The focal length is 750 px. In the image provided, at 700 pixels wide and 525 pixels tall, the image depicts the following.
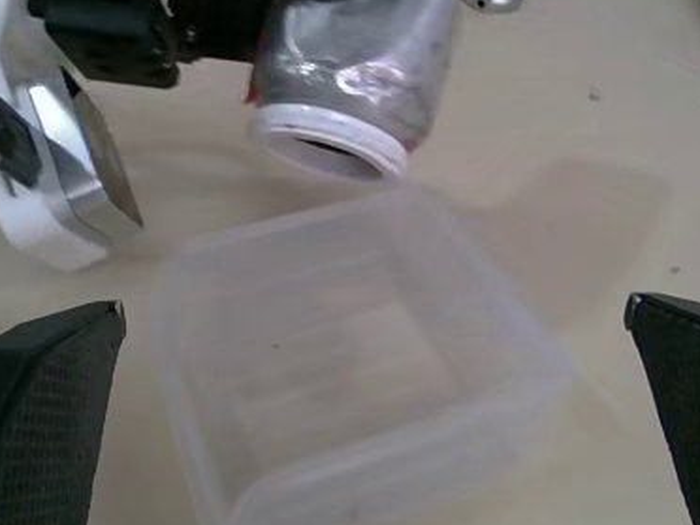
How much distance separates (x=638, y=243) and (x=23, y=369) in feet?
0.903

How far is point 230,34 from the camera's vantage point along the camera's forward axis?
204 mm

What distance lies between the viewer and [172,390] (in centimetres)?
24.0

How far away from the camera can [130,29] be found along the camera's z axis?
180 mm

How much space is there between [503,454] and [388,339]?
0.195 feet

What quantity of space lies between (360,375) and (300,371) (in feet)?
0.067

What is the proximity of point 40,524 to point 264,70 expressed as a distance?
138 mm

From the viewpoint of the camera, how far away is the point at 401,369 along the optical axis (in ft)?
0.819

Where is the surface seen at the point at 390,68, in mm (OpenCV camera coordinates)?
(10, -48, 183)

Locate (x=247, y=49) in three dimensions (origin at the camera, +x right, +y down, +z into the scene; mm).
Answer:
(-29, -61, 208)

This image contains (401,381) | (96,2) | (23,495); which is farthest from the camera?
(401,381)

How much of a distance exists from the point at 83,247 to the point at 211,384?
0.242 ft

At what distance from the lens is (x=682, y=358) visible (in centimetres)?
9.0

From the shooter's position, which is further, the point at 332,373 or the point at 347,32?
the point at 332,373

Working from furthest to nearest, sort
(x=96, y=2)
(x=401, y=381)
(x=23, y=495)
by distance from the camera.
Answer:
1. (x=401, y=381)
2. (x=96, y=2)
3. (x=23, y=495)

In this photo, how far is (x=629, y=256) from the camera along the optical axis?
0.967ft

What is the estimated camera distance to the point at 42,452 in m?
0.072

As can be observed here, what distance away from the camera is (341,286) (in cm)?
28.0

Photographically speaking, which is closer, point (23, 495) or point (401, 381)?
point (23, 495)

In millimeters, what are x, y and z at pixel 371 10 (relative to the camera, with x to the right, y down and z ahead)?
(5, -63, 183)

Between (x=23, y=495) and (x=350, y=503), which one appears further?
(x=350, y=503)

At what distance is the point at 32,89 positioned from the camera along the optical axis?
0.179 metres

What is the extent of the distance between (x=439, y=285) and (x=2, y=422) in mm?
226
